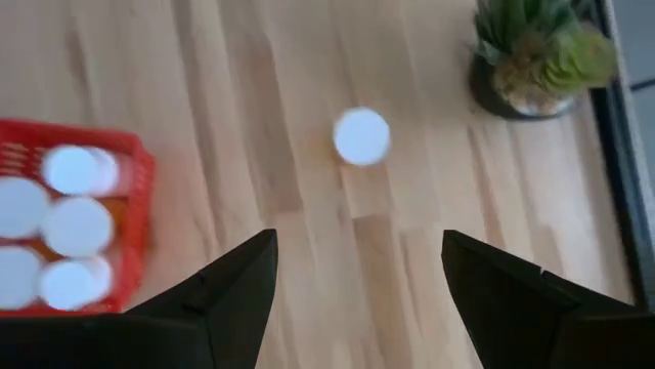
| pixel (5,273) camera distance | 236 millimetres |
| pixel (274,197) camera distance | 323 millimetres |
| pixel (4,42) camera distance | 306 millimetres |
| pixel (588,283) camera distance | 345 millimetres |
